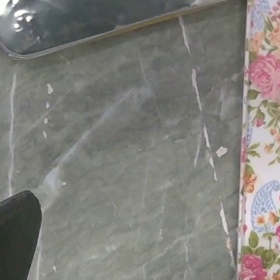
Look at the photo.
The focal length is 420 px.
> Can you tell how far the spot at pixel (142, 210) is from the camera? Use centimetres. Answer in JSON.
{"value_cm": 29.6}
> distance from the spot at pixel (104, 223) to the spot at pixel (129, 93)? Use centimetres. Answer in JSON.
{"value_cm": 9.2}
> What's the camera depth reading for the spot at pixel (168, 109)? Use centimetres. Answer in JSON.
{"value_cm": 30.0}
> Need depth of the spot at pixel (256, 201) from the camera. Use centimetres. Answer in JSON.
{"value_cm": 30.7}
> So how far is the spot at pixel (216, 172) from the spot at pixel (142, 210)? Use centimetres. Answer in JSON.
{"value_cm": 6.1}
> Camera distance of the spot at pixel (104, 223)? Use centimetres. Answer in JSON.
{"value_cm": 29.2}
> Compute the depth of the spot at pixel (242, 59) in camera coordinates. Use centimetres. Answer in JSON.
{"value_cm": 31.0}
